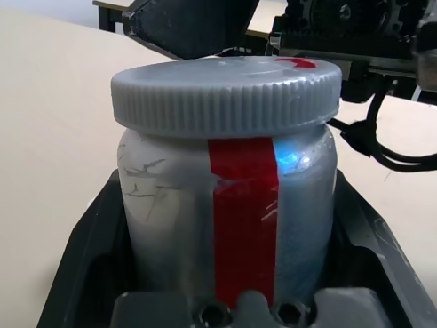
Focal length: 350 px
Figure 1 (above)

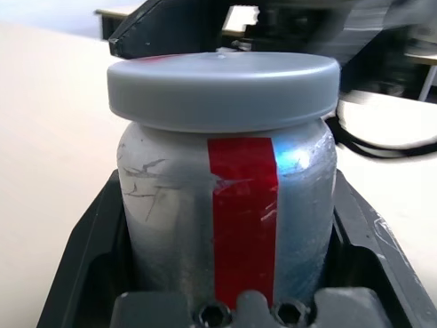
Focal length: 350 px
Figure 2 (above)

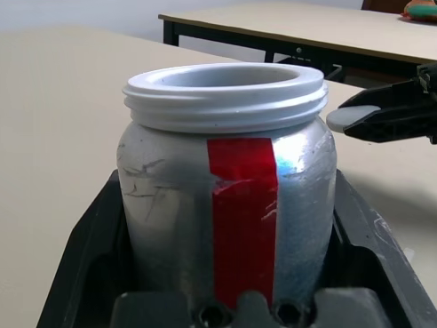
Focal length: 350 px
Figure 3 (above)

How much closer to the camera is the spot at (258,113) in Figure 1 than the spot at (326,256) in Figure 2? 0.9 inches
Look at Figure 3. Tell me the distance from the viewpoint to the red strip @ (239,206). Roughly 2.8 inches
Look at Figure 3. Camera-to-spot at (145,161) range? Roughly 3.0 inches
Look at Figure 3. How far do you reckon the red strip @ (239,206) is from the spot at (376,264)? Roughly 1.3 inches
